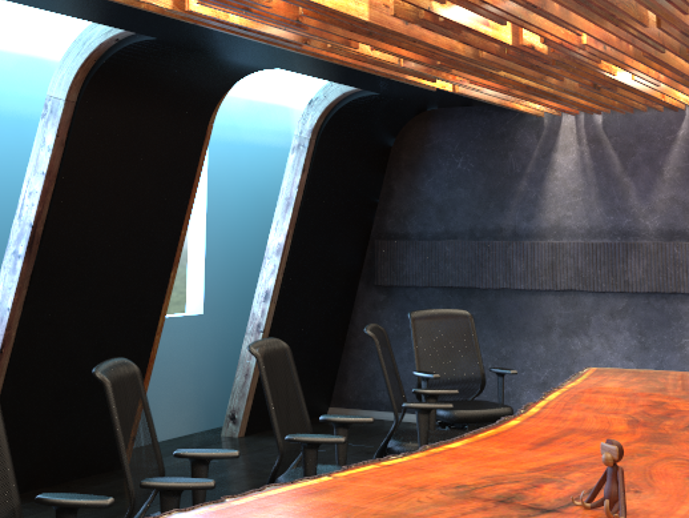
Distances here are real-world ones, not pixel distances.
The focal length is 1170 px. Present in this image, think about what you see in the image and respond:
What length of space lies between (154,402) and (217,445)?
0.67m

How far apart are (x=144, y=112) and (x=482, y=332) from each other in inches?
181

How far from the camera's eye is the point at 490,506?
4.44 meters

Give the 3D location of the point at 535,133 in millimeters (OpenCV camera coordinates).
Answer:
(1865, -1199, 11420)

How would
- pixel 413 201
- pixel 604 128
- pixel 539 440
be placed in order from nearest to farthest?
pixel 539 440 < pixel 604 128 < pixel 413 201

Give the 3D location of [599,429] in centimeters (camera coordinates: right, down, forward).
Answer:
(128, 83, 619)

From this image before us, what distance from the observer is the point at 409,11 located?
622 centimetres

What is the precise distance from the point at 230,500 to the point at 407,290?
7671mm

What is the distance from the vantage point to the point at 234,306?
38.9ft

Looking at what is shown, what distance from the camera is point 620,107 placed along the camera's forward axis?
10500mm

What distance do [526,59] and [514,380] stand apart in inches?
182

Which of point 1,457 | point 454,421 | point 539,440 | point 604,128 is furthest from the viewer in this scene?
point 604,128

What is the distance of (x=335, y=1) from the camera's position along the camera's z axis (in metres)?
5.93

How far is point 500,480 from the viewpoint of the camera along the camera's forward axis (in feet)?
16.1

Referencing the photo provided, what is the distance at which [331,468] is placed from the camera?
6.47 m

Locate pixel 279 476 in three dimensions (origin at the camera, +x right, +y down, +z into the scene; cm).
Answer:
(-33, 109, 643)

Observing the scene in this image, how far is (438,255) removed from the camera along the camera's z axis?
11908mm

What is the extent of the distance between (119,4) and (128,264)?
2.87 metres

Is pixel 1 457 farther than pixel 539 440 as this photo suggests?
No

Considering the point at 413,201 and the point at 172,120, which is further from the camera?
the point at 413,201

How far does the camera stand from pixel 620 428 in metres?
6.24

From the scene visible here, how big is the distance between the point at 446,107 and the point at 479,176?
77 centimetres

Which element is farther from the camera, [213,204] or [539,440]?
[213,204]
